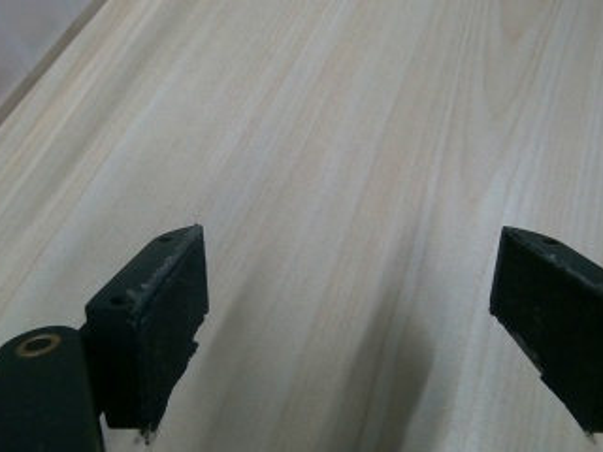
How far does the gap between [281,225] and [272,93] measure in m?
0.052

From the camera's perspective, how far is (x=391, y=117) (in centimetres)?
15.0

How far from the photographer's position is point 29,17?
129mm

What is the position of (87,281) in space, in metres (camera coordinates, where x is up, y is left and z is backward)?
(-0.016, 0.063, -0.122)

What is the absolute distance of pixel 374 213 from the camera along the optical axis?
136 millimetres

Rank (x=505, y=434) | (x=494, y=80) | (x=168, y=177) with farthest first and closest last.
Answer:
(x=494, y=80) > (x=168, y=177) > (x=505, y=434)

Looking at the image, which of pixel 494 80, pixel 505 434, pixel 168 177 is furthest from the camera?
pixel 494 80

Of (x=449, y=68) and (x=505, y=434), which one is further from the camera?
(x=449, y=68)

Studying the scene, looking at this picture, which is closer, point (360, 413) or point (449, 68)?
point (360, 413)

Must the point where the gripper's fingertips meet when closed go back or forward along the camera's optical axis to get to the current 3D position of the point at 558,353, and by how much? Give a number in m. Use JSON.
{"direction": "back", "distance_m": 0.038}

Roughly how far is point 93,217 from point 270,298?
0.061 metres

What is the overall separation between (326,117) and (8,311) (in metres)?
0.116

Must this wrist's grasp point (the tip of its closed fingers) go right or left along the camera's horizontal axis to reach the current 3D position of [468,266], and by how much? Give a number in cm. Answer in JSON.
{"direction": "right", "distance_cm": 4.1}

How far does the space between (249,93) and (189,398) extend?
10.3 centimetres

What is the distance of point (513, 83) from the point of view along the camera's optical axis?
160 millimetres

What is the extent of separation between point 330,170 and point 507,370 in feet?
0.274

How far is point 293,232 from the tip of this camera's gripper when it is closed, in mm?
25

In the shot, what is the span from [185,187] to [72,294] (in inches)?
1.80

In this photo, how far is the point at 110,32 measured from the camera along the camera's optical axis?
155mm

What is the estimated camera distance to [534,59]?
16.5 centimetres

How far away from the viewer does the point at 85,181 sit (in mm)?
133

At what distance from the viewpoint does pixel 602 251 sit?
0.136m

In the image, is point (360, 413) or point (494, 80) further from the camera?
point (494, 80)

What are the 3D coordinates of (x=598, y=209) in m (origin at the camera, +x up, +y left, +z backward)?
(0.006, -0.106, -0.142)

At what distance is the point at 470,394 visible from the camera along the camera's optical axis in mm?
117

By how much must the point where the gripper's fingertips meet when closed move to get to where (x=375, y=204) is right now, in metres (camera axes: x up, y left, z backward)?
(0.015, -0.012, -0.024)

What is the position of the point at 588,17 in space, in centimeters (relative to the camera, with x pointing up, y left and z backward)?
(9.3, -12.8, -17.6)
